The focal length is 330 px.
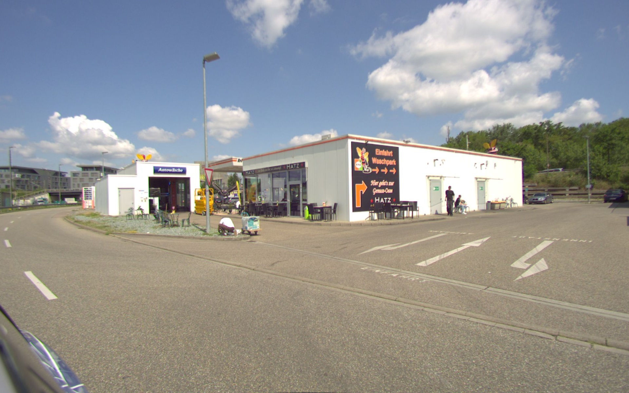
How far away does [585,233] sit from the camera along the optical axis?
10.4 metres

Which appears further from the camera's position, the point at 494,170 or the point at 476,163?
the point at 494,170

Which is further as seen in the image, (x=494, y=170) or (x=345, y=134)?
(x=494, y=170)

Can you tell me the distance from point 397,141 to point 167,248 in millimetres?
13861

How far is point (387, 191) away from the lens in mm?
18533

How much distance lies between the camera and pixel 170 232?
1469 cm

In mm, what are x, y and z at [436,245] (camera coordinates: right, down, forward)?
(3738, 1428, 9602)

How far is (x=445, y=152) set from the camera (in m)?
22.5

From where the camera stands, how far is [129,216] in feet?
83.9

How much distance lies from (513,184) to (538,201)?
1465 centimetres

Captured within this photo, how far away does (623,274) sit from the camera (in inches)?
229

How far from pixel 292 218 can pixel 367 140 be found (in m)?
6.40

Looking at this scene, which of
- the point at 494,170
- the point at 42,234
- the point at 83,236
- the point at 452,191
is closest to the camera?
the point at 83,236

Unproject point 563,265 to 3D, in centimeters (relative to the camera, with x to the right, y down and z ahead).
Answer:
(522, 139, 670)

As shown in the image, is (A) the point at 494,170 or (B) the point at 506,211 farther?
(A) the point at 494,170

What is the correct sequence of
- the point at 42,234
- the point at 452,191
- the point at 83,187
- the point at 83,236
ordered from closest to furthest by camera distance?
1. the point at 83,236
2. the point at 42,234
3. the point at 452,191
4. the point at 83,187

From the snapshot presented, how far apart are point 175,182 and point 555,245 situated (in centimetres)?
3294

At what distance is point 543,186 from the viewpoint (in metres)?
46.9

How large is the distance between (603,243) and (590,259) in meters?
2.39

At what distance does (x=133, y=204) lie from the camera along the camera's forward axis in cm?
2762

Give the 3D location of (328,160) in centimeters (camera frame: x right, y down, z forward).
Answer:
(102, -185, 1805)

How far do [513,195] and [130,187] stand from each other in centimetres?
3350

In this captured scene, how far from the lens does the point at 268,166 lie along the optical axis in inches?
907
